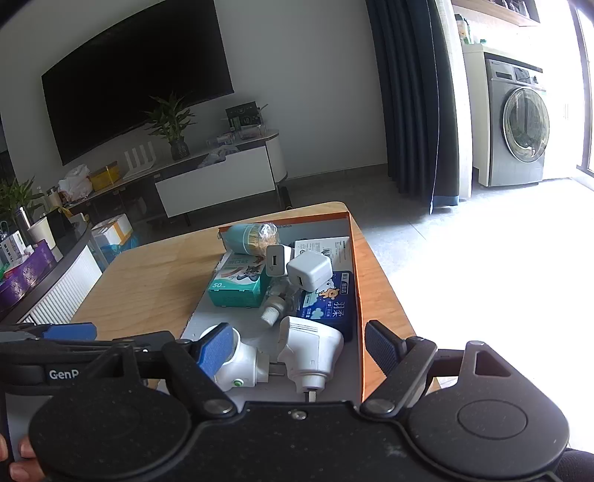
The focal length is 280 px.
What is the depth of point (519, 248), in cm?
88.0
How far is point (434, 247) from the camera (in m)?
1.004
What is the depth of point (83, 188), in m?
1.282
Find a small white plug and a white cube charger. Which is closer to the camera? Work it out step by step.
Small white plug: at (279, 255), depth ≈ 34.2 cm
White cube charger: at (312, 278), depth ≈ 30.0 cm
Depths: 30.0 < 34.2
Closer: white cube charger
